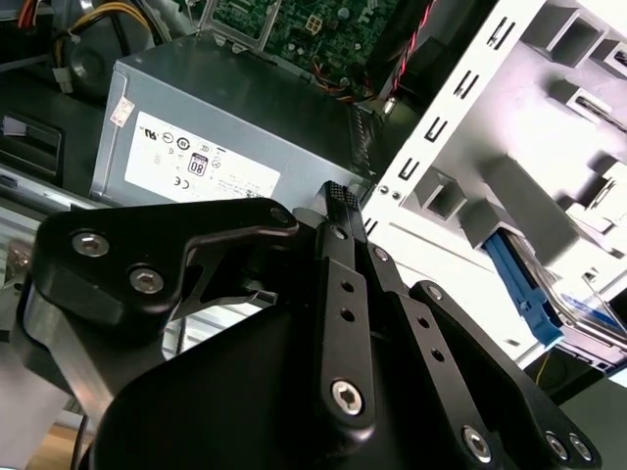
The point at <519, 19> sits 5.9 inches from the camera.
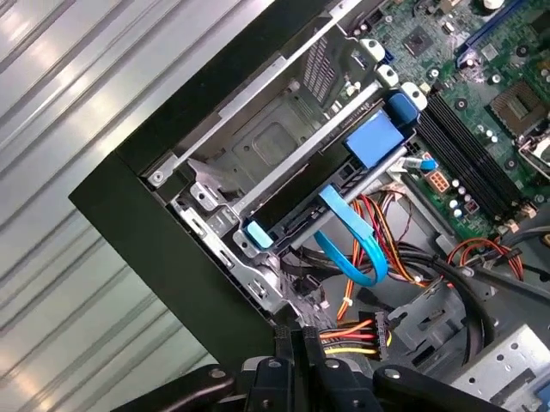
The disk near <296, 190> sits 7.6 inches from the camera.
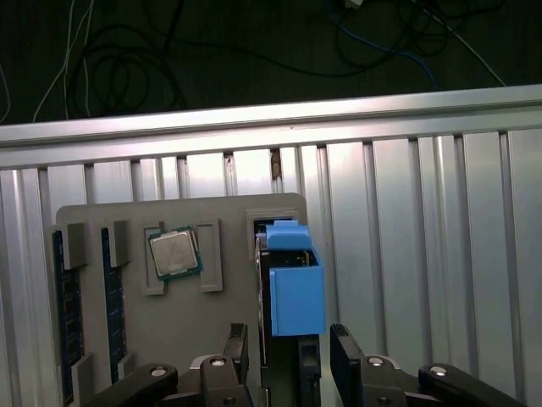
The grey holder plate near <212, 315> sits 11.0 inches from the camera.
